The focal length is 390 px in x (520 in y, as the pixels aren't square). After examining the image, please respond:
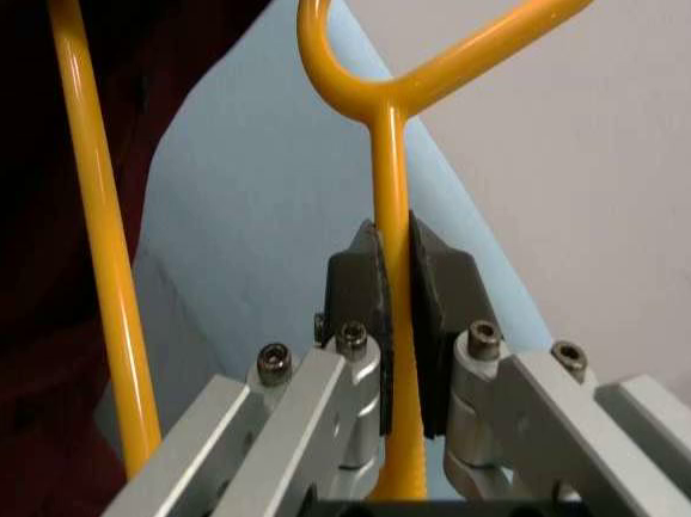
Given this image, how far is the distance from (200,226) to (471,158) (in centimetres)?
39.3

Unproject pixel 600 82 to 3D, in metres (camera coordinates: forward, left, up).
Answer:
(0.523, -0.356, 0.184)

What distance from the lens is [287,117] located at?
1.515 feet

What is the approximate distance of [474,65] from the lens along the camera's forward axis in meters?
0.120

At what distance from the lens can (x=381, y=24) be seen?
585 millimetres

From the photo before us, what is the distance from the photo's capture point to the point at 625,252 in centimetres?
54.6

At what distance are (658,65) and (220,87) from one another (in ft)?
1.888

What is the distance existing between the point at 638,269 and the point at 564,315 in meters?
0.111

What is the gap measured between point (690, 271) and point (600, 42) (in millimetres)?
274

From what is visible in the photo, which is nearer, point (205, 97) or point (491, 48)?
point (491, 48)

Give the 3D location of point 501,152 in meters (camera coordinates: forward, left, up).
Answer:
(0.569, -0.233, 0.119)

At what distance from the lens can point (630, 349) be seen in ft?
1.848

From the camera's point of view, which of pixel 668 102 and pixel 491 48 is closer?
pixel 491 48

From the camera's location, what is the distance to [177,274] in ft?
1.637

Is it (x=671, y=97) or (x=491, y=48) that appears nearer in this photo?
(x=491, y=48)

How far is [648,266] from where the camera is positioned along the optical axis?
0.541 m

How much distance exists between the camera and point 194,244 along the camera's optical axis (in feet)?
1.614
